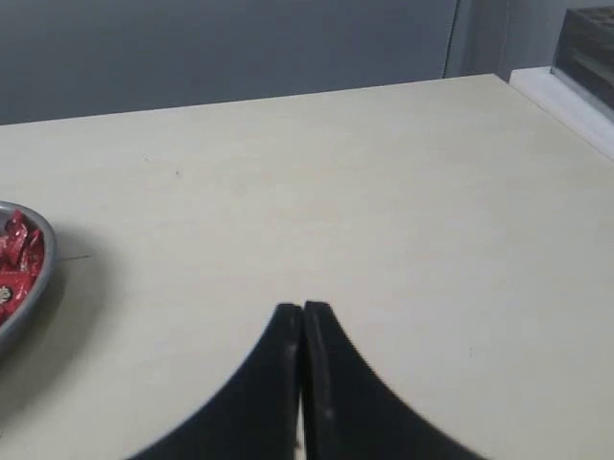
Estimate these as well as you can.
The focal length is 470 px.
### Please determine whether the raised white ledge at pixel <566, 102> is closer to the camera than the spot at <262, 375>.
no

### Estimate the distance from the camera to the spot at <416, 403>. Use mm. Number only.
284

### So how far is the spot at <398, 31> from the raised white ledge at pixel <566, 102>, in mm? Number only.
408

